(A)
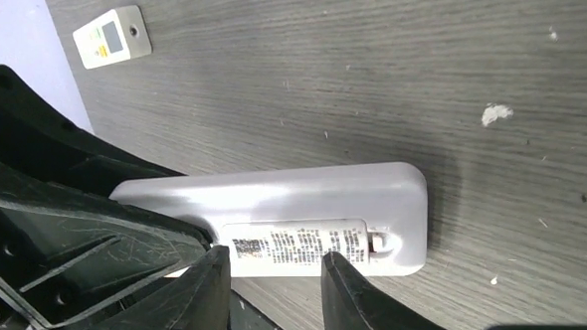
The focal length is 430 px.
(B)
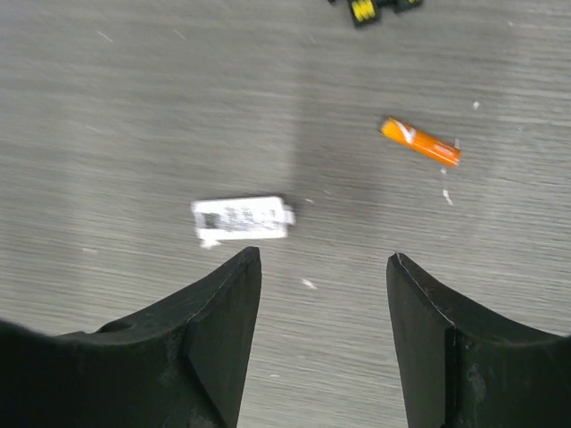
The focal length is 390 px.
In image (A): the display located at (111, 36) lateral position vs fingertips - Left by 0.130 m
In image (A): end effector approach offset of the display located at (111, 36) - 0.229 m
